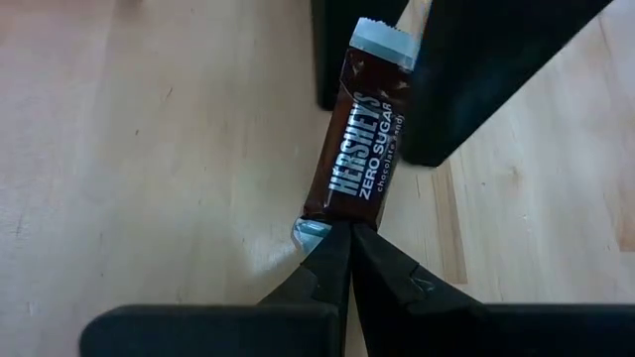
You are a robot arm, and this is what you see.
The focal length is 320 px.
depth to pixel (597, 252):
4.7in
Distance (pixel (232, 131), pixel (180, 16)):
1.5in
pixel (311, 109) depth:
3.9in
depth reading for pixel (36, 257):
2.8in
